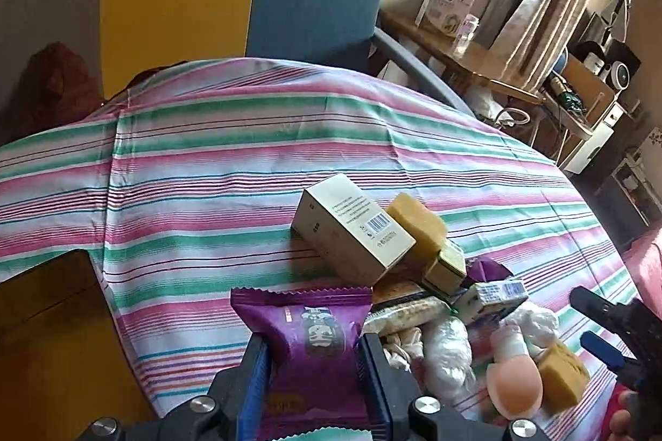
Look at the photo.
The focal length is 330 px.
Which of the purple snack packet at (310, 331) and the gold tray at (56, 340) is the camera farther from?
the gold tray
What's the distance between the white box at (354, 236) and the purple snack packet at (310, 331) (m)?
approx. 0.172 metres
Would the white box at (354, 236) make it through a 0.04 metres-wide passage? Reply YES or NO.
NO
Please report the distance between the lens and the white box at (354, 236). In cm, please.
approx. 26.7 centimetres
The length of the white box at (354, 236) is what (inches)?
approx. 3.8 inches
